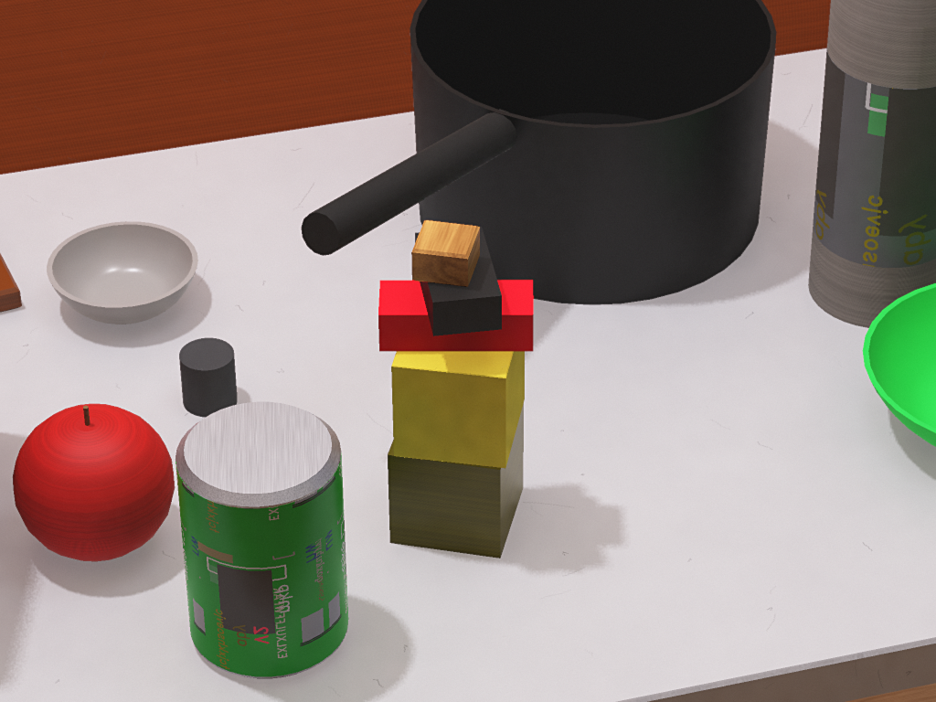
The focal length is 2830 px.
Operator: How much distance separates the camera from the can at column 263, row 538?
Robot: ~1.25 metres.
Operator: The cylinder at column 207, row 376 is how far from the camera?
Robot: ~1.44 metres.
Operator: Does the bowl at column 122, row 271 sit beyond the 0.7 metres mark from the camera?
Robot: Yes.
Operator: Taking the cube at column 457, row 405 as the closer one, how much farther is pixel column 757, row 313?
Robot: ~0.21 metres.
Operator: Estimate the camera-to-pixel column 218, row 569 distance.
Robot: ~1.26 metres.
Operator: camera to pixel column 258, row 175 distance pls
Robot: ~1.64 metres.
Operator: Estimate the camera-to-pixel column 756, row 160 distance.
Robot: ~1.55 metres.
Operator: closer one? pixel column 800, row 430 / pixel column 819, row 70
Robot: Pixel column 800, row 430.
